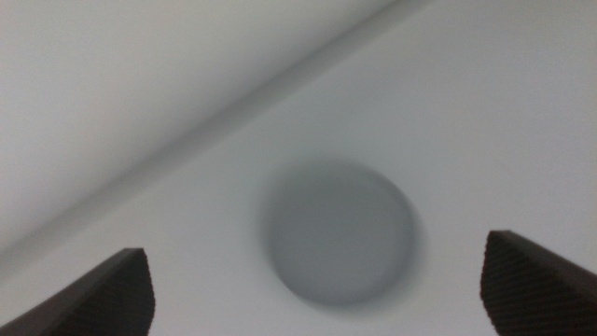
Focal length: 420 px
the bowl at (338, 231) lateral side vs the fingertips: Right
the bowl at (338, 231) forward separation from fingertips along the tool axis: 36.7 cm
